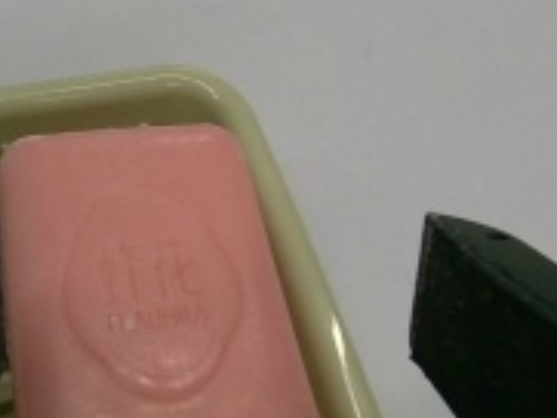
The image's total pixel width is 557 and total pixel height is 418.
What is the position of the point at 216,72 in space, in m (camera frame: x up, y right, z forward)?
(0.043, -0.020, 0.212)

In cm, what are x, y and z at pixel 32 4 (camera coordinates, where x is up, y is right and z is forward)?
(6.7, -8.0, 20.7)

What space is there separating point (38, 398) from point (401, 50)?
0.174 metres

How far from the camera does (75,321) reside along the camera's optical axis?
0.117 meters

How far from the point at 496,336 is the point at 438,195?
125 mm

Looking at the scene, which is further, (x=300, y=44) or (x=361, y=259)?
(x=300, y=44)

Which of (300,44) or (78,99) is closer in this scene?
(78,99)

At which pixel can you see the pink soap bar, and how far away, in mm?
[155,321], 121 mm

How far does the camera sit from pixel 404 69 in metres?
0.234

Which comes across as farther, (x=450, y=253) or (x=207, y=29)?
(x=207, y=29)

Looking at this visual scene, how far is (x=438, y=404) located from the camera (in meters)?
0.175

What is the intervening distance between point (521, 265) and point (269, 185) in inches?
2.93

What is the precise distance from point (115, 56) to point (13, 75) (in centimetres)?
3.2

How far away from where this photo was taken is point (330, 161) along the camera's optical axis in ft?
0.674

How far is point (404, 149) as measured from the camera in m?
0.216

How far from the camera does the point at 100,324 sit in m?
0.117

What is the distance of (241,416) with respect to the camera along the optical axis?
4.62 inches

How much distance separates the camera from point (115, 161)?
0.445 feet
